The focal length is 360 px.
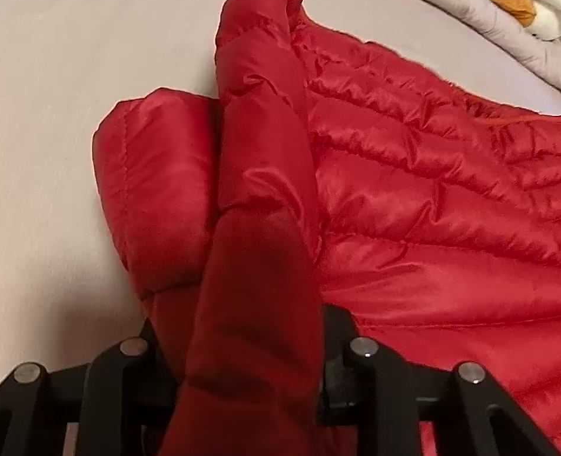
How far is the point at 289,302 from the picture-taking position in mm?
76

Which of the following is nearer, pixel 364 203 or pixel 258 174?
pixel 258 174

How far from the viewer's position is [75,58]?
0.208m

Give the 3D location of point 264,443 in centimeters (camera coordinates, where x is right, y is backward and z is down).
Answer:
(-0.2, -5.8, 4.0)

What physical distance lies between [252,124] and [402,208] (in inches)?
3.03

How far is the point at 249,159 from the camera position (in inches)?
3.70

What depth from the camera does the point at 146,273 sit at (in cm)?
9.0

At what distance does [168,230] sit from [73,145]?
13.7 centimetres

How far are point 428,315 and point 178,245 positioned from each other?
0.346ft

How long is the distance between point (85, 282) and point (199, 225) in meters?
0.099

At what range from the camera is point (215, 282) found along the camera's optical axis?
3.08 inches

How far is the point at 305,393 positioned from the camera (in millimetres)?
67

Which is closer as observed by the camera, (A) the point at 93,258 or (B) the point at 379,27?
(A) the point at 93,258

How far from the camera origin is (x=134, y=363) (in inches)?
2.87

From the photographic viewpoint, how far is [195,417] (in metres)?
0.061

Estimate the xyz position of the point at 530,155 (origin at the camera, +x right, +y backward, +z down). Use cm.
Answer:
(18.2, -21.2, -4.6)

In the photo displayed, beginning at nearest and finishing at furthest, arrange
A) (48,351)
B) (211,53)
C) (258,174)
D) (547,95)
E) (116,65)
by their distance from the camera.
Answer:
(258,174) < (48,351) < (116,65) < (211,53) < (547,95)

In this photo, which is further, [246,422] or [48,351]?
[48,351]

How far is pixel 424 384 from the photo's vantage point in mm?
75

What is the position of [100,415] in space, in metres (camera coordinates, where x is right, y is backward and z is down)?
(-0.033, -0.056, 0.037)

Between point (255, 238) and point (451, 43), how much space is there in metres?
0.535

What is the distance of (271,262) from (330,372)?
0.095 feet

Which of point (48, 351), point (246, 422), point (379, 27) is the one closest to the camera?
point (246, 422)
